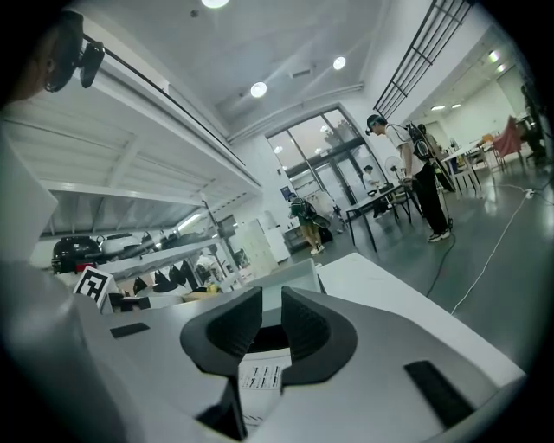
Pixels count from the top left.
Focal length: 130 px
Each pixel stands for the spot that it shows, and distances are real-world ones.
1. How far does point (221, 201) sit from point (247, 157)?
around 194 cm
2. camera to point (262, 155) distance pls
around 450 cm
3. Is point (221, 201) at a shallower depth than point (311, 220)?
no
